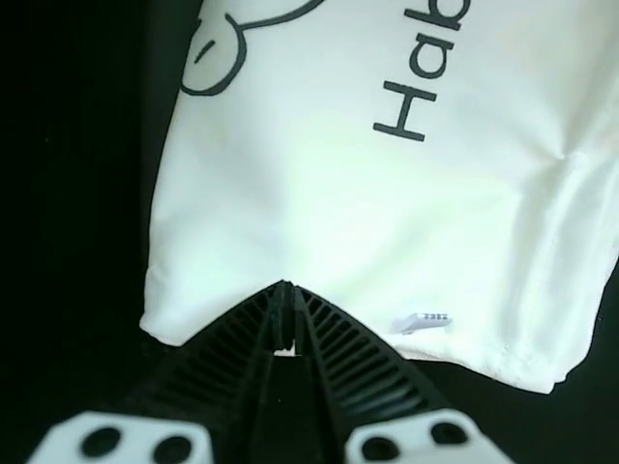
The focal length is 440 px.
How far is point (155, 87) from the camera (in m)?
0.15
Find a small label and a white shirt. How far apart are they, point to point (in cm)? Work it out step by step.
Small label: pixel (423, 321), depth ~ 15.1 cm
White shirt: pixel (387, 193), depth ~ 14.7 cm
Offset in the image plane ~ 4.6 cm
Depth offset = 15.1 - 14.7 = 0.4 cm
Straight-line distance = sqrt(offset in the image plane**2 + depth offset**2) = sqrt(4.6**2 + 0.4**2) = 4.6 cm
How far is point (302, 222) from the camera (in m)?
0.14
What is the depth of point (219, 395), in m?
0.09
